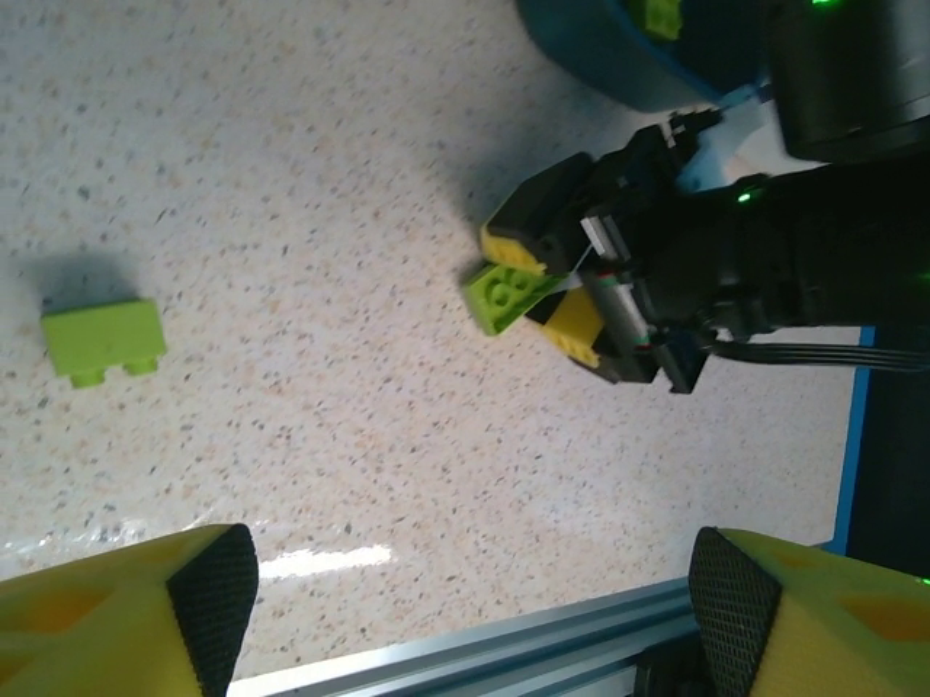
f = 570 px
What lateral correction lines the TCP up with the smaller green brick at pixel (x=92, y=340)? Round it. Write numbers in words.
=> left by twelve centimetres
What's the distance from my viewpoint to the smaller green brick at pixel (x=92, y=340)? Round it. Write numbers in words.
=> eighteen centimetres
